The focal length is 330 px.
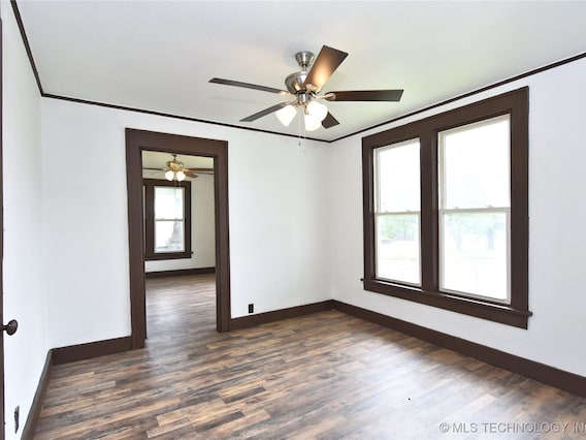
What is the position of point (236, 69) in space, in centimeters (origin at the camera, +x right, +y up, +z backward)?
(-46, 123, -271)

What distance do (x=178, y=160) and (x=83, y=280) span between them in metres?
4.02

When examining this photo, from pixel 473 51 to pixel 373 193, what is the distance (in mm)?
2229

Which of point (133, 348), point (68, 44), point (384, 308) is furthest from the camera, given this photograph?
point (384, 308)

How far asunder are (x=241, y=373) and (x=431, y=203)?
8.63 feet

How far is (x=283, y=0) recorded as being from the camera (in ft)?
6.11

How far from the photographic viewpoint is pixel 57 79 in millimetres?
2863

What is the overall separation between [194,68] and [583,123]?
3.09 m

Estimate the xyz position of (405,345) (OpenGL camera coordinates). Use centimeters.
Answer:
(123, -137, -357)

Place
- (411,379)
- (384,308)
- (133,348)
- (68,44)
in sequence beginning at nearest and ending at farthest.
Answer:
(68,44), (411,379), (133,348), (384,308)

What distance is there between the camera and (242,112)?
375cm

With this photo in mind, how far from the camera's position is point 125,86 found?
3028 millimetres

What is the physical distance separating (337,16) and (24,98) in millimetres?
2172

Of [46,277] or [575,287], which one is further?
[46,277]

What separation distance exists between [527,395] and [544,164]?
185 centimetres

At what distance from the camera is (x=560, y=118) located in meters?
2.63

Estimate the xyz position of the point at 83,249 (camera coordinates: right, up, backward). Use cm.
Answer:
(-213, -30, -337)

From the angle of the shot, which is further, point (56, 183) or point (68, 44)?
point (56, 183)

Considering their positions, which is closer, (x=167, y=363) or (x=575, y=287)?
(x=575, y=287)

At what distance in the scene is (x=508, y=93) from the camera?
2.93 metres

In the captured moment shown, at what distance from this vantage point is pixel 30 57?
2.47 meters

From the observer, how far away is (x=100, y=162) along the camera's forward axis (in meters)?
3.48

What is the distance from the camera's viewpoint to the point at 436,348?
347 cm
